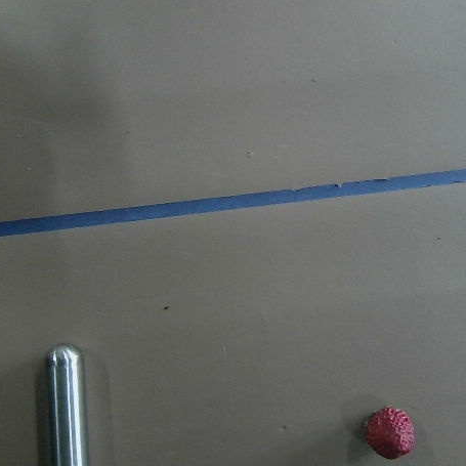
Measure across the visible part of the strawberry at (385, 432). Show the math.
Real size ≈ 3.1 cm
Edge pixels: (366, 432), (414, 432)
Size in the image = 414 - 366 = 48 px
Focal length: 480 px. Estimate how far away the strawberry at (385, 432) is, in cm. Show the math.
Distance = focal length × real size / size in the image = 480 × 3.1 / 48 = 31.0 cm
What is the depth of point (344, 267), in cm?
33.5
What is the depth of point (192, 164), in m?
0.33
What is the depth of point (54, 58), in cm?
33.0
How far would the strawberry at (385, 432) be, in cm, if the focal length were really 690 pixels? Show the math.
Distance = focal length × real size / size in the image = 690 × 3.1 / 48 = 44.6 cm
